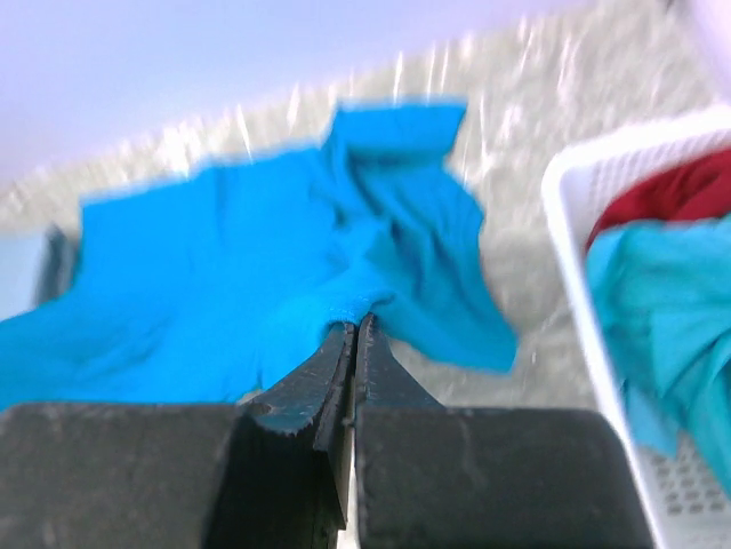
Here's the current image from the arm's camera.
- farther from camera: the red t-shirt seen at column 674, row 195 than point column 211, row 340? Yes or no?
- no
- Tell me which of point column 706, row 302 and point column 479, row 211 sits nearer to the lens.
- From the camera's viewpoint, the closer of point column 706, row 302 and point column 479, row 211 is point column 706, row 302.
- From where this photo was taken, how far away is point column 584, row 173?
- In camera coordinates, point column 584, row 173 has a depth of 15.5 inches.
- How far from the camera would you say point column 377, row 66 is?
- The depth of point column 377, row 66 is 24.3 inches.
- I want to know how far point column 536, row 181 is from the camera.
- Point column 536, row 181 lies at roughly 19.8 inches from the camera.
